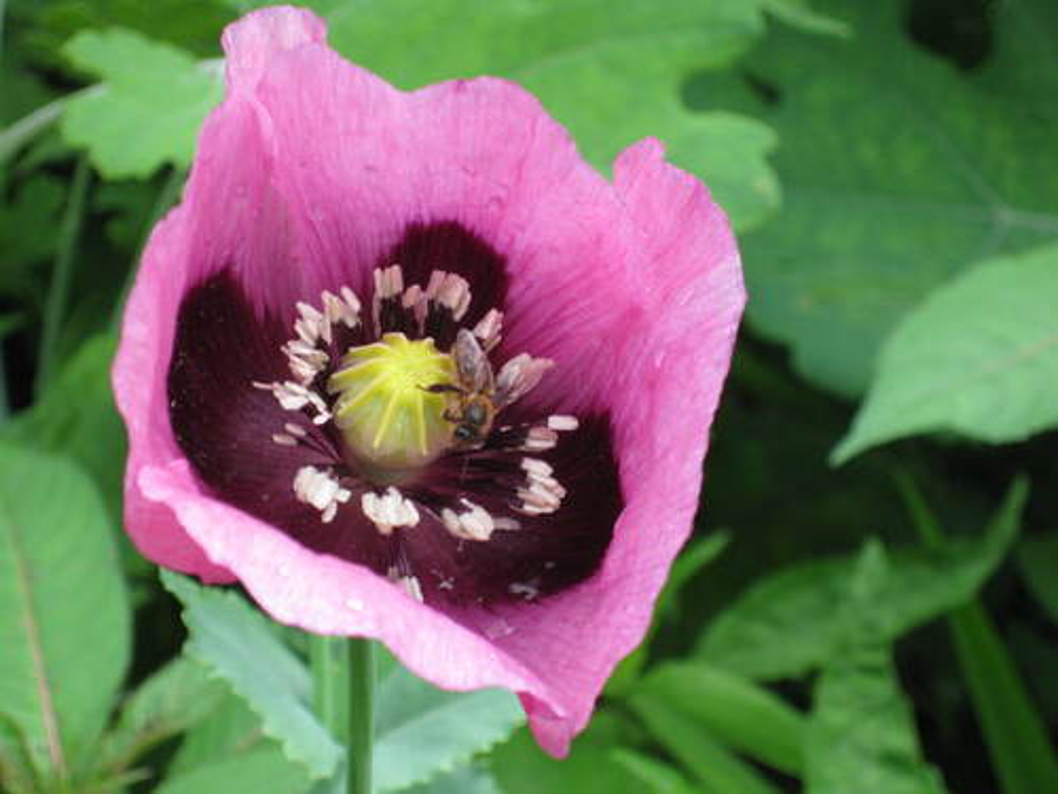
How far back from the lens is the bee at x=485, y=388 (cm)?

I'd say 30.2 centimetres.

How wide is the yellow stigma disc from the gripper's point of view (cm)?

About 1.7 centimetres.

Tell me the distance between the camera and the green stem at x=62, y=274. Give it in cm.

I'd say 44.2 centimetres.

